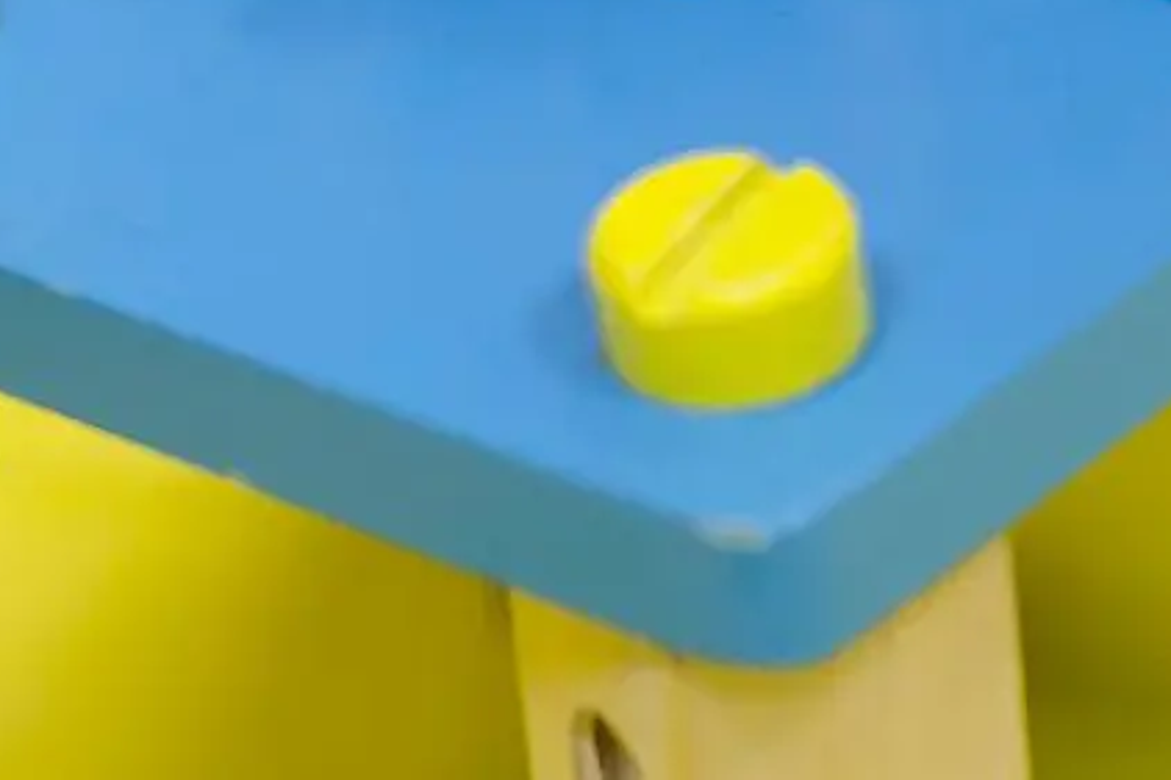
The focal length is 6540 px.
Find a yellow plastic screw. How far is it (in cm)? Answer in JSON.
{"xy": [728, 281], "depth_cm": 53.7}
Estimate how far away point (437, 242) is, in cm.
56.5
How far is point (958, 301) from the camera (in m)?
0.552
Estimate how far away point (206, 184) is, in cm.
57.4
